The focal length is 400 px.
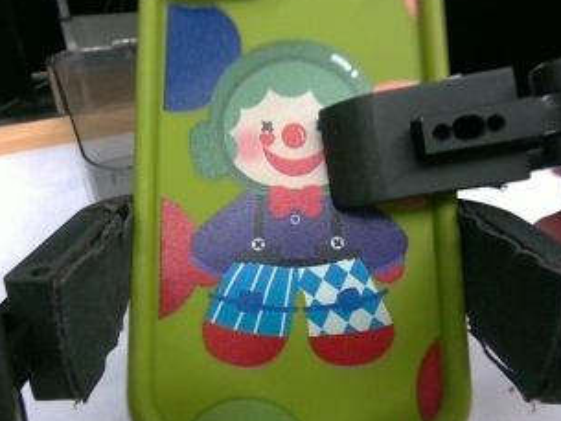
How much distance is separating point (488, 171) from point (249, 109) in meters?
0.05

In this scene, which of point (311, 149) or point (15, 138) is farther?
point (15, 138)

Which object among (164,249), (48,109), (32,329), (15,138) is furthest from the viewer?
(48,109)

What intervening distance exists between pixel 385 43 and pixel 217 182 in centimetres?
5.3

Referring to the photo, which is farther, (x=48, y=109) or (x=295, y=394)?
(x=48, y=109)

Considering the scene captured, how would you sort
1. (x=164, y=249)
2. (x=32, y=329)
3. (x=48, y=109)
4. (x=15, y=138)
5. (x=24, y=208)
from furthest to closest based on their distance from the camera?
(x=48, y=109) → (x=15, y=138) → (x=24, y=208) → (x=164, y=249) → (x=32, y=329)

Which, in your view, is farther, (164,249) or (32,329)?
(164,249)

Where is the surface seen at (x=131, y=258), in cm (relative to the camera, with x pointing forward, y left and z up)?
(8.4, 3.2, -1.0)

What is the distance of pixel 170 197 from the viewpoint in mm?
85

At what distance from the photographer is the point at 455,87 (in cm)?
7.6

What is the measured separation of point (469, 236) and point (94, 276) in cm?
7.6

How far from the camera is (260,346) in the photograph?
0.08 m

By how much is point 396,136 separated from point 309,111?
0.02 meters

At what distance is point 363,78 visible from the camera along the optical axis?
93 millimetres

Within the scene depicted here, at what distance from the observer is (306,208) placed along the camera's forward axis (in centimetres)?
8.5

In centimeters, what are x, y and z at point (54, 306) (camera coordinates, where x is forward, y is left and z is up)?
(6.3, 3.7, -1.6)

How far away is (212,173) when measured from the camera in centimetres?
8.6

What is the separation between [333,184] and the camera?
0.08 metres

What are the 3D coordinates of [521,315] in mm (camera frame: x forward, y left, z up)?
(75, -43, -19)

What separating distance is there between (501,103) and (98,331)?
86 millimetres

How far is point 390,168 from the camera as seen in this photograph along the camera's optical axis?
0.254ft

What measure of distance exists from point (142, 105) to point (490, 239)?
3.04 inches

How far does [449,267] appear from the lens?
85 millimetres
